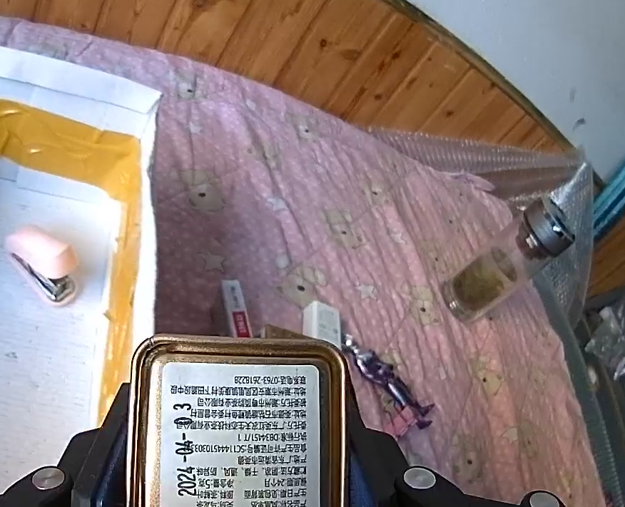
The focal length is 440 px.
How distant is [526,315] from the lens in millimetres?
693

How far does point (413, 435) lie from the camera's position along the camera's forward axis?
382mm

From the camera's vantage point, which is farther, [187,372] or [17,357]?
[17,357]

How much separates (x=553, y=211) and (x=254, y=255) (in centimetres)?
34.8

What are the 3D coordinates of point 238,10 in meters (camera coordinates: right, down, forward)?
(-0.085, -0.330, 0.525)

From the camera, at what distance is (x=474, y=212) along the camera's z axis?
80.1cm

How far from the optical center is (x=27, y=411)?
20.9cm

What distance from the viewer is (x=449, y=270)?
0.611 meters

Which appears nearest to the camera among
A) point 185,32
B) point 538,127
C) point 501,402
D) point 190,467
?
point 190,467

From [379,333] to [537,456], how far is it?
0.302 metres

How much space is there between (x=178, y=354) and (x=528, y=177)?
951 mm

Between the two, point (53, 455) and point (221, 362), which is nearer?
point (221, 362)

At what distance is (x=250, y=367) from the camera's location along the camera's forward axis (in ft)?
0.290

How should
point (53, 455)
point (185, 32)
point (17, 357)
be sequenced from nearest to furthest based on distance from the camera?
point (53, 455)
point (17, 357)
point (185, 32)

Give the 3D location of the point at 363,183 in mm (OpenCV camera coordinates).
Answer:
(73, -97, 610)

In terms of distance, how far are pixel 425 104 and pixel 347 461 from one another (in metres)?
0.722

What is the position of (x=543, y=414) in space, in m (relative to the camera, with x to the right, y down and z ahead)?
(0.346, 0.222, 0.548)

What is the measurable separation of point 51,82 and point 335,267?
32.0 cm

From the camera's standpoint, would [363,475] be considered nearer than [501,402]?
Yes

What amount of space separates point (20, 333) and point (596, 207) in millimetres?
1175

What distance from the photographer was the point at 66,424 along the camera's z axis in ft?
0.721

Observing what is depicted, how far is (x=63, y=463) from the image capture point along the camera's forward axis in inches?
2.81

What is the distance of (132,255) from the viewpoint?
0.223m
